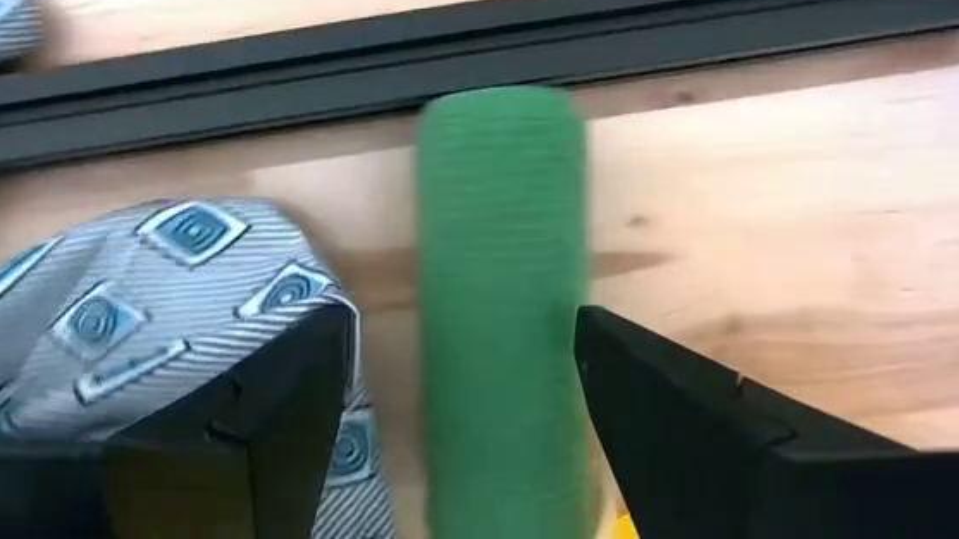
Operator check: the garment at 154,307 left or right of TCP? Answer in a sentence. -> To reach the garment at 154,307, the hand has to go left.
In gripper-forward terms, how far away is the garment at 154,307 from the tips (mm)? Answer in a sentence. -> The fingertips would come level with the garment at 154,307 after a forward move of 16 millimetres.
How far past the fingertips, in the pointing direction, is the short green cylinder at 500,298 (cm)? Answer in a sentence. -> The gripper's remaining advance to be level with the short green cylinder at 500,298 is 0.6 centimetres.
